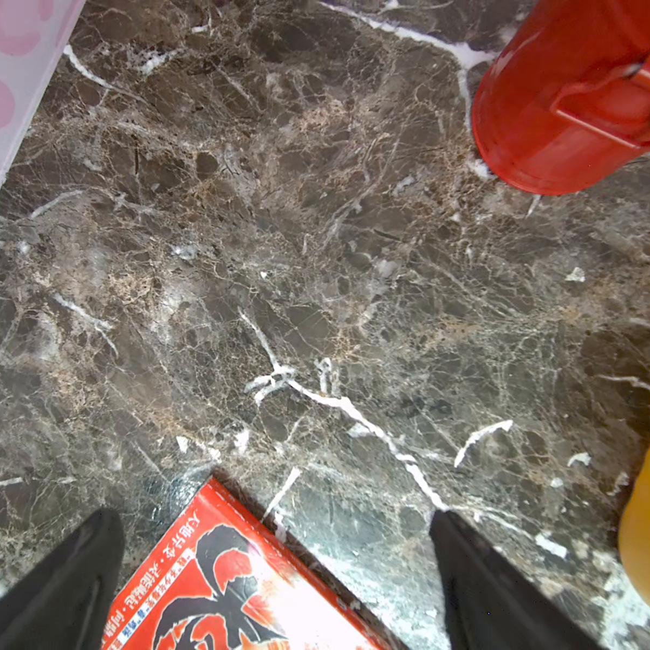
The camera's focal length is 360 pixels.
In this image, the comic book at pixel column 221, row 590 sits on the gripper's left.
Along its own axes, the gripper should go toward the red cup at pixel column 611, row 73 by 4.8 inches to the right and 4.1 inches up.
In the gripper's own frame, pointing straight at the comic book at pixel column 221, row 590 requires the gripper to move down.
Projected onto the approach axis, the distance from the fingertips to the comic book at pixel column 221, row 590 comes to 2.5 inches.
